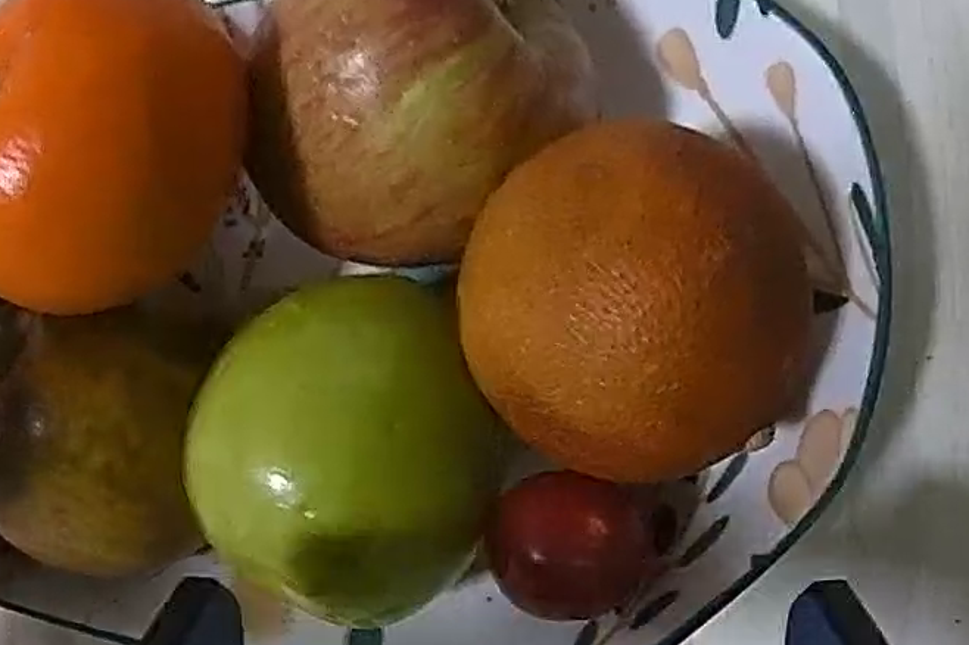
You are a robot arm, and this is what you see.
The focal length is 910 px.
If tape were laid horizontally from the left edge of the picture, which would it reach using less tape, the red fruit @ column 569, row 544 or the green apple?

the green apple

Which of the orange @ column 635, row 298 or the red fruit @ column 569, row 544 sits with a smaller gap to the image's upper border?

the orange

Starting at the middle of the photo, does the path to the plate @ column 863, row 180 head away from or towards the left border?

away from

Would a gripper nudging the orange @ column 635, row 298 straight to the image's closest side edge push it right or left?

right

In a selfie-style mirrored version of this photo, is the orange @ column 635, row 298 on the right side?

no

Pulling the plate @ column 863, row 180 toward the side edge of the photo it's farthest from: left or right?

left

